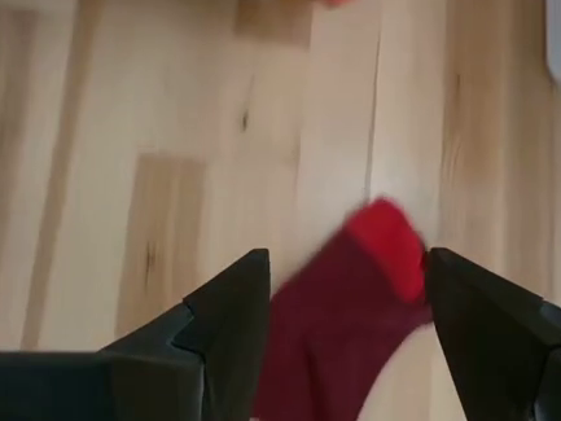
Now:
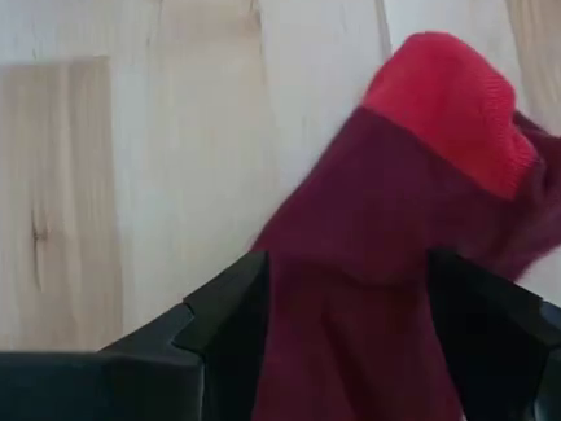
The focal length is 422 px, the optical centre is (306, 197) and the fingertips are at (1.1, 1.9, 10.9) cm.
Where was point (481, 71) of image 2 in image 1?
[411, 231]
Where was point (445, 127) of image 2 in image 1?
[388, 249]
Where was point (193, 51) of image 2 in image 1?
[256, 169]
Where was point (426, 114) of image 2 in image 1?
[380, 243]
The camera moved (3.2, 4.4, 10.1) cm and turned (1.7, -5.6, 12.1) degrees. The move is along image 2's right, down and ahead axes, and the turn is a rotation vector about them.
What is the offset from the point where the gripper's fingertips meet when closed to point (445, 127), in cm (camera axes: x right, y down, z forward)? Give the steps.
In image 1: (388, 249)
Lens distortion: small
Without the rotation = (388, 249) rotated by (-1.7, 5.6, -12.1) degrees = (443, 240)
Disparity in y = 240 - 127 = 113 px
Pixels from centre = 240 - 197 = 43 px
Depth = (focal length * move down - pixels from centre * move ahead) / disparity = (422 * 4.4 - 43 * 10.1) / 113 = (1856.8 - 434.3) / 113 = 1422.5 / 113 = 12.6 cm
Right of the camera = (x - centre x) * depth / focal length = (445 - 306) * 12.6 / 422 = 4.2 cm
Down from the camera = (y - centre y) * depth / focal length = (127 - 197) * 12.6 / 422 = -2.1 cm
Offset = (right, down, depth) - fingertips = (4.2, -2.1, 12.6) - (1.1, 1.9, 10.9) = (3.1, -4.0, 1.7) cm
Would closing now pinch that exact spot? no
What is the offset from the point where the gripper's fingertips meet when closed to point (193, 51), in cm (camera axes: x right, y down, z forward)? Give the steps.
In image 1: (256, 169)
Lens distortion: small
Without the rotation = (256, 169) rotated by (-1.7, 5.6, -12.1) degrees = (294, 188)
Disparity in y = 188 - 51 = 137 px
Pixels from centre = 188 - 197 = -9 px
Depth = (focal length * move down - pixels from centre * move ahead) / disparity = (422 * 4.4 - (-9) * 10.1) / 137 = (1856.8 - (-90.9)) / 137 = 1947.7 / 137 = 14.2 cm
Right of the camera = (x - centre x) * depth / focal length = (193 - 306) * 14.2 / 422 = -3.8 cm
Down from the camera = (y - centre y) * depth / focal length = (51 - 197) * 14.2 / 422 = -4.9 cm
Offset = (right, down, depth) - fingertips = (-3.8, -4.9, 14.2) - (1.1, 1.9, 10.9) = (-4.9, -6.8, 3.3) cm
Would closing now pinch that exact spot? no
